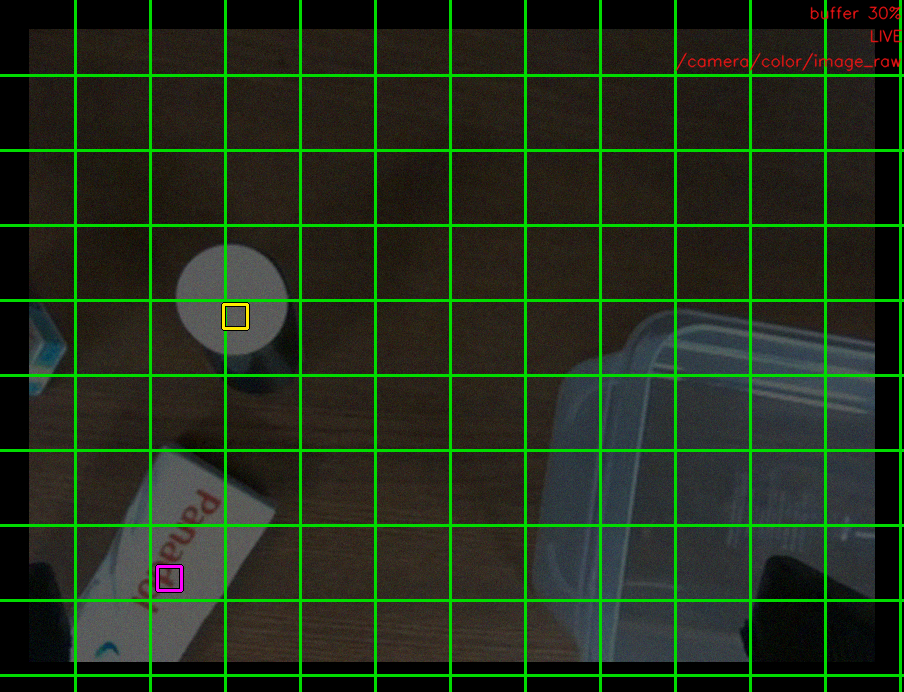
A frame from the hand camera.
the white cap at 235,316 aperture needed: 31 mm
